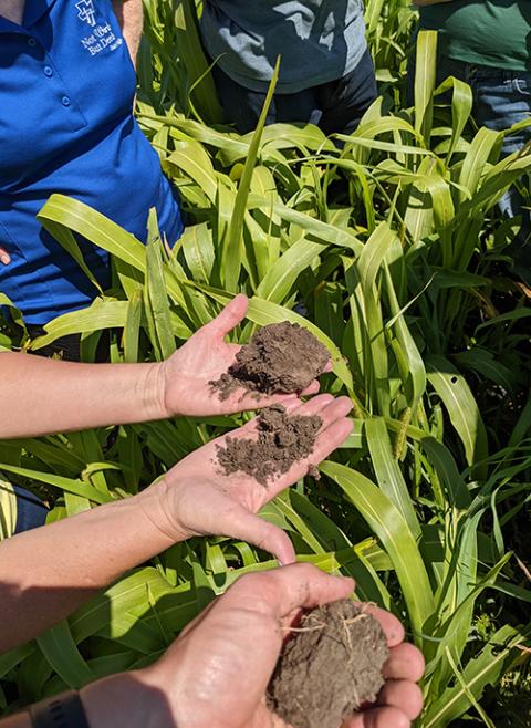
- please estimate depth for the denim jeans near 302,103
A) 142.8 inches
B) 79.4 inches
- B
